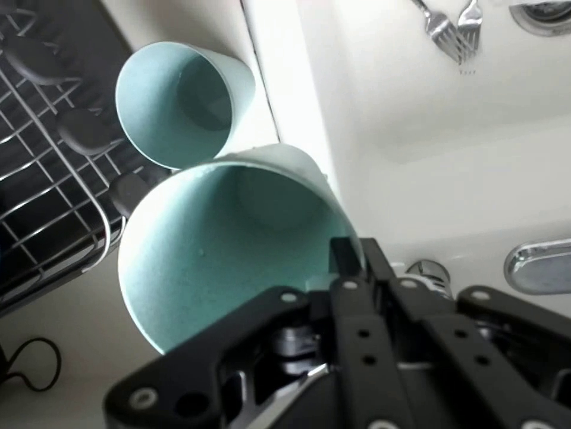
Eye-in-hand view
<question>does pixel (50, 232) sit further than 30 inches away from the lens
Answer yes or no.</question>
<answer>no</answer>
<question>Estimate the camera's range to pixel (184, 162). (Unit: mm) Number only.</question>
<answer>330</answer>
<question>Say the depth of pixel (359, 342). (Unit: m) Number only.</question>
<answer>0.09</answer>
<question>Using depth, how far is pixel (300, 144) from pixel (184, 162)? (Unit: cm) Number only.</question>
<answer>14</answer>
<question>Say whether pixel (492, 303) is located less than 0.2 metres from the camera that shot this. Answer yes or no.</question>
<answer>yes</answer>
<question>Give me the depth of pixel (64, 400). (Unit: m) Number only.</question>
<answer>0.60</answer>
